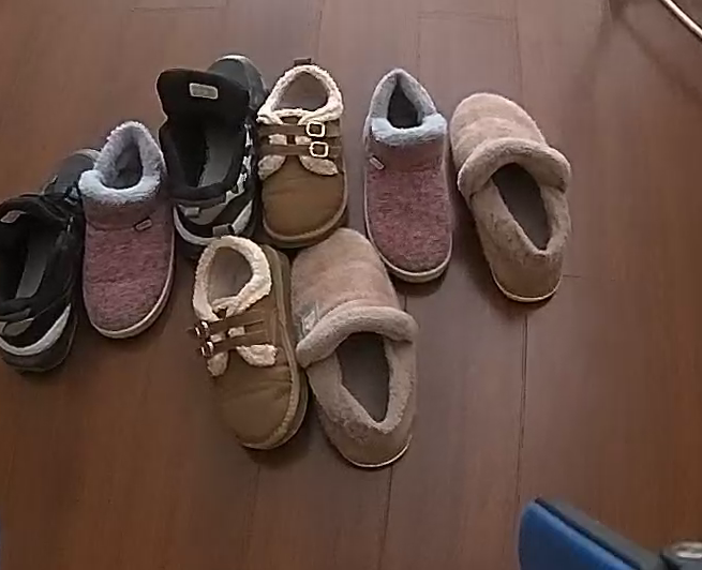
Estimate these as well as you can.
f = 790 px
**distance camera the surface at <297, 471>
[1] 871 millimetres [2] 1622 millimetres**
[1]

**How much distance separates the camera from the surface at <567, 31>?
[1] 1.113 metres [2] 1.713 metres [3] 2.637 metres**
[1]

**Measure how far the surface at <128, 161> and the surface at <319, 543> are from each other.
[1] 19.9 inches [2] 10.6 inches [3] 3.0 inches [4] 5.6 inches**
[1]

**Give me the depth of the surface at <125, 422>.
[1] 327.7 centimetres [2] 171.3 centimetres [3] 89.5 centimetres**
[3]

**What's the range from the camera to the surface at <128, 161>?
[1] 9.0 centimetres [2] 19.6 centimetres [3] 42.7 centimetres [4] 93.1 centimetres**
[4]

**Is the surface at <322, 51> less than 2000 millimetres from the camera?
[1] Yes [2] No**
[1]

